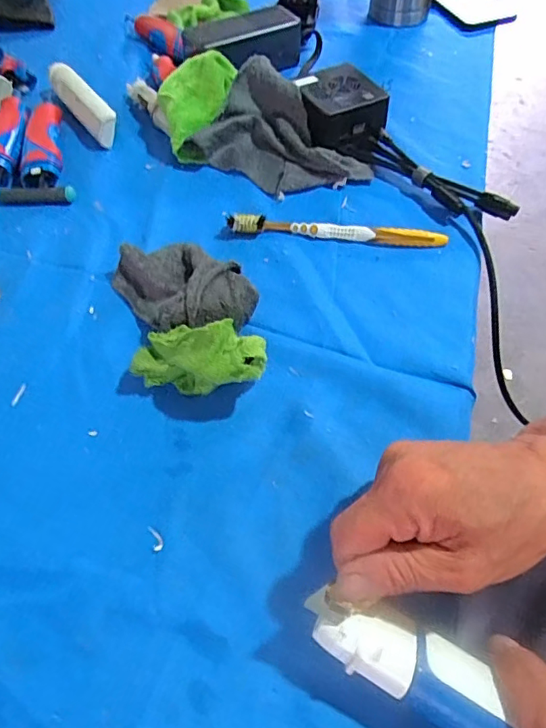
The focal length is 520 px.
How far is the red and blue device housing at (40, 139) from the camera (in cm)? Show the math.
Edges: (42, 101), (42, 187)
True size across the line of sight: about 8.5 cm
Size in pixels = 187 - 101 = 86 px
Distance = focal length * true size / size in pixels = 520 * 8.5 / 86 = 51.4 cm
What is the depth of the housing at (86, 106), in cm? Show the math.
Edges: (49, 66), (114, 139)
True size across the line of sight: about 10.4 cm
Size in pixels = sqrt((114 - 49)^2 + (139 - 66)^2) = 98 px
Distance = focal length * true size / size in pixels = 520 * 10.4 / 98 = 55.2 cm
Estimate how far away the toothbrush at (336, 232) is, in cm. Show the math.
Edges: (226, 222), (447, 240)
True size across the line of sight: about 19.0 cm
Size in pixels = sqrt((447 - 226)^2 + (240 - 222)^2) = 222 px
Distance = focal length * true size / size in pixels = 520 * 19.0 / 222 = 44.5 cm
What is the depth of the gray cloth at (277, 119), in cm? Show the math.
Edges: (242, 66), (369, 182)
True size across the line of sight: about 16.2 cm
Size in pixels = sqrt((369 - 242)^2 + (182 - 66)^2) = 172 px
Distance = focal length * true size / size in pixels = 520 * 16.2 / 172 = 49.0 cm
